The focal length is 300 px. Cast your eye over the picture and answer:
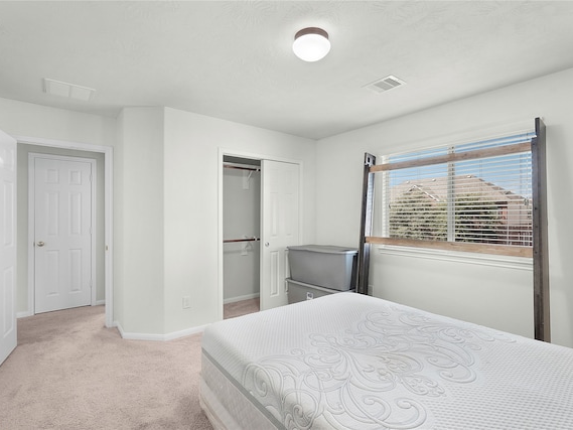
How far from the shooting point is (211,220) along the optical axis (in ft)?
11.1

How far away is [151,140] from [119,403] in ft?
7.66

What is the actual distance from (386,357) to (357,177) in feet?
8.95

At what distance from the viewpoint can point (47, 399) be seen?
2.01 metres

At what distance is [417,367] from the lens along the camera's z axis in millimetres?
1317

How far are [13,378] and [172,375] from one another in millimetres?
1202

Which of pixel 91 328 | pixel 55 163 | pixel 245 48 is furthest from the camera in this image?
pixel 55 163

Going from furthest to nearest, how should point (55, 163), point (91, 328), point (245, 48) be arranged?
point (55, 163) > point (91, 328) > point (245, 48)

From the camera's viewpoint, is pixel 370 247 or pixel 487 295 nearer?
pixel 487 295

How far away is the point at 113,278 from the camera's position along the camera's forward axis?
339cm

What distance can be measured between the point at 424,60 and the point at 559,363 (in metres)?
1.98

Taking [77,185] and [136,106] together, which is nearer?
[136,106]

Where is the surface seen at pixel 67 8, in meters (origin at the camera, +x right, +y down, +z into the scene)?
(-1.19, -1.13, 1.62)

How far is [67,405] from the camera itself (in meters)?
1.94

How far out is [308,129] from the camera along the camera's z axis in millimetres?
3889

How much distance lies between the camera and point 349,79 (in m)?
2.44

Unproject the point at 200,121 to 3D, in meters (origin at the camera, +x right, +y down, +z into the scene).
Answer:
(-0.95, -1.05, 3.30)

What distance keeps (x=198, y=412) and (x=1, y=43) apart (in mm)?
2716

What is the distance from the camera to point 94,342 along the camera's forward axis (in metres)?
2.93

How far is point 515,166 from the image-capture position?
8.43 feet

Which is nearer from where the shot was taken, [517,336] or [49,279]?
[517,336]

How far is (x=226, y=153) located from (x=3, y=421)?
2813mm

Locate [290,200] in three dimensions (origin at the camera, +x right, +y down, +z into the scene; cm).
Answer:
(6, -20, 417)
